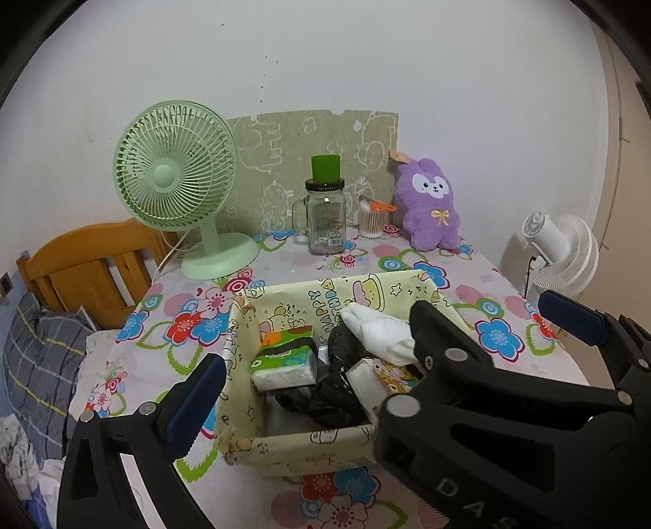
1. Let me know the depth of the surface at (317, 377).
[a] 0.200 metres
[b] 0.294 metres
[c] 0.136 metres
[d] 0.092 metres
a
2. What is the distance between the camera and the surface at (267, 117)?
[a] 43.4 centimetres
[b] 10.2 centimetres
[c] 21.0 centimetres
a
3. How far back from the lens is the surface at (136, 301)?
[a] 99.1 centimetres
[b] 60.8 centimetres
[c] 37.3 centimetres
b
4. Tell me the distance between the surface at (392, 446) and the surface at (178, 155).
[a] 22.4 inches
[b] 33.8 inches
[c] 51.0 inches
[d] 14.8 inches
d
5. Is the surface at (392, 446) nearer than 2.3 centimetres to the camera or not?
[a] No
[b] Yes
a
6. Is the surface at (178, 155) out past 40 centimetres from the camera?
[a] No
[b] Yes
a
